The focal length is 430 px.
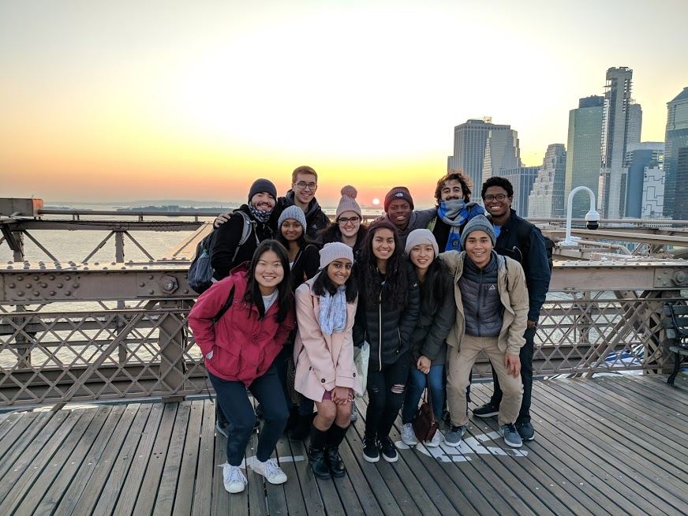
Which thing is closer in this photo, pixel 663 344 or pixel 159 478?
pixel 159 478

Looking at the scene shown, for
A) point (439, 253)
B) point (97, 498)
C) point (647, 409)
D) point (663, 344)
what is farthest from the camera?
point (663, 344)

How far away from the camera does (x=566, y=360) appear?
15.9 ft

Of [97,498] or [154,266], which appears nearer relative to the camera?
[97,498]

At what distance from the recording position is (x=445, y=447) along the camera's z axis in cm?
343

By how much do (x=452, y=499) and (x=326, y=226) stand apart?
2.24 meters

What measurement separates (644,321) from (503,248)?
2671mm

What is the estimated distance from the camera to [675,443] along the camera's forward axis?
11.6 ft

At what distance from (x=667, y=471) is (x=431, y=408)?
5.77ft

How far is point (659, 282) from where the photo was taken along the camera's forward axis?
4.75 m

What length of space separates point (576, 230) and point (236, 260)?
31.9ft

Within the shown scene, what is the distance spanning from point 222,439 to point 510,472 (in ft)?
7.33

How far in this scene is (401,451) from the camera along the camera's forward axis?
11.0 feet

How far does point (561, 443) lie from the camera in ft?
11.6

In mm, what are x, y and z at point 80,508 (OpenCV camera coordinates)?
(-1631, 1552, 2645)

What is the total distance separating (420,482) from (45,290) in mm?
3377

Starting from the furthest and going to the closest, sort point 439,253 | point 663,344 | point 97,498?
1. point 663,344
2. point 439,253
3. point 97,498

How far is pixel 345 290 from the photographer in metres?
2.93

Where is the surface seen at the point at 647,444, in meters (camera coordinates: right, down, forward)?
(2.50, 1.54, 3.52)

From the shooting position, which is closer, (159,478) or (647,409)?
(159,478)

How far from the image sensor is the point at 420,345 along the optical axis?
3.36 m

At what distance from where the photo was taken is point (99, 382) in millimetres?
6699

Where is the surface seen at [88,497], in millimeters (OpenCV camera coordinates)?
(-1644, 1542, 2748)
